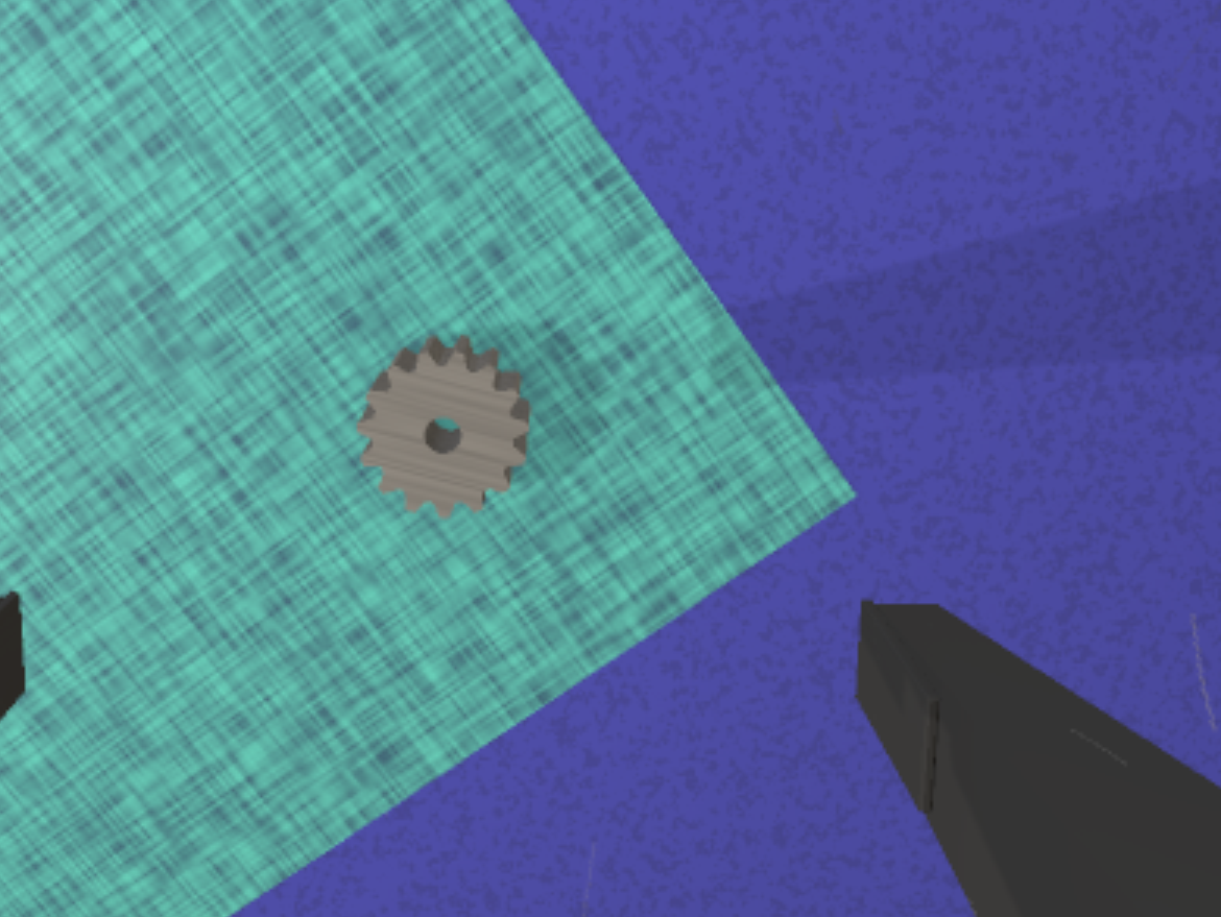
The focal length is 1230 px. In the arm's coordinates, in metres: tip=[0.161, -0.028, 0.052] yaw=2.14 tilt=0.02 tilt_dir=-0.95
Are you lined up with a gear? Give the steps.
Gear: at (439, 449)
Spot straight below the gripper: (479, 455)
Error right in the image ≈ -0.008 m
Error up in the image ≈ 0.000 m
Image right, in the arm's axes = (cos(yaw), sin(yaw)) = (cos(2.14), sin(2.14)) = (-0.539, 0.842)
Image up, in the arm's axes = (-sin(yaw), cos(yaw)) = (-0.842, -0.539)
Move = error right × image right + error up × image up = -0.008 × (-0.539, 0.842) + 0.000 × (-0.842, -0.539) = (0.004, -0.007) m
Target = tip + move = (0.161, -0.028) + (0.004, -0.007) = (0.165, -0.035) m
Distance to move = √(0.004² + (-0.007)²) = 0.008 m
Lined up (within 0.02 m)? 0.008 < 0.02, so yes
